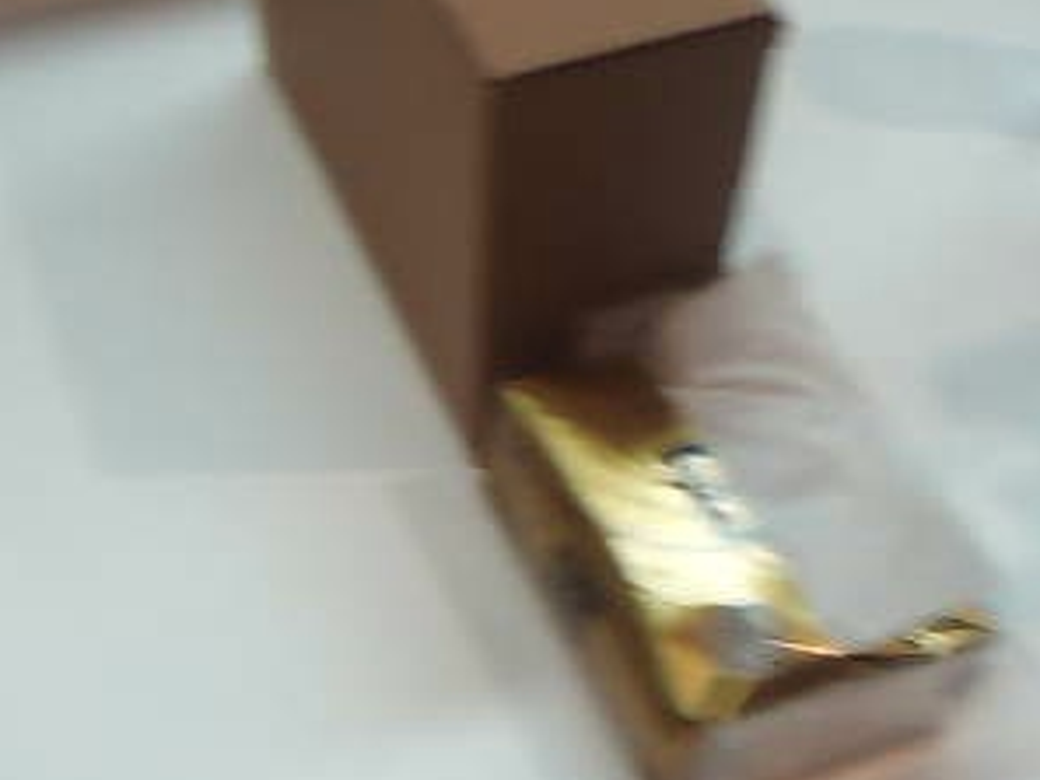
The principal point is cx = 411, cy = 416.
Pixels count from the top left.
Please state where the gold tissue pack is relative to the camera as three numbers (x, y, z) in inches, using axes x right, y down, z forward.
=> [3.9, 2.5, 17.5]
